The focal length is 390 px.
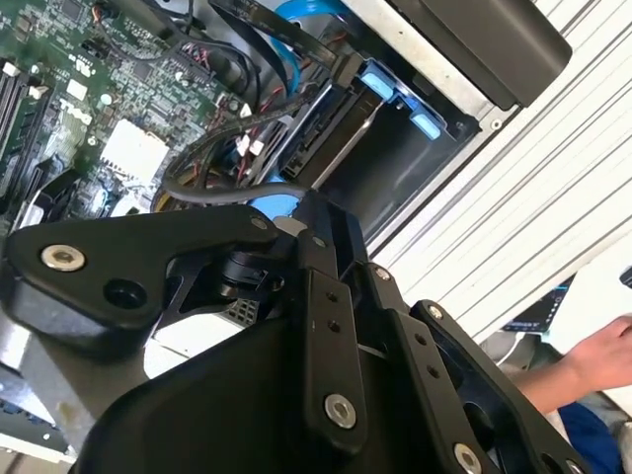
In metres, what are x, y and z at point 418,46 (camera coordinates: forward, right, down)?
(0.164, 0.044, -0.079)

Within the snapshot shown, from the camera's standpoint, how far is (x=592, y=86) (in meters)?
0.321

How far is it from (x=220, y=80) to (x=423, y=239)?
246 millimetres

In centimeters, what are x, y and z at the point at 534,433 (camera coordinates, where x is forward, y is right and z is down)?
(8.5, 4.8, 4.3)

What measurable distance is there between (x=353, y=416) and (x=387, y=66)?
0.163 m

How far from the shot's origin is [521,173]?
14.30 inches

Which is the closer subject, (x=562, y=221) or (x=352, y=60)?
(x=352, y=60)

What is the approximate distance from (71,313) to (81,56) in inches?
12.63

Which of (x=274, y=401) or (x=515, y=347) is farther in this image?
(x=515, y=347)

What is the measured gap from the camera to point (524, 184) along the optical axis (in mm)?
369

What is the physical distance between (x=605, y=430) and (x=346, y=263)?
2.656 ft

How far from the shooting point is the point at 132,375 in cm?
6.8

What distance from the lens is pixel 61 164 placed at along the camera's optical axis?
13.57 inches

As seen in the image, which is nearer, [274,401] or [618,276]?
[274,401]

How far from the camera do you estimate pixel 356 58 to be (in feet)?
0.520

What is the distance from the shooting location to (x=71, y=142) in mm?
339

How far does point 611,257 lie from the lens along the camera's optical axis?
527 millimetres
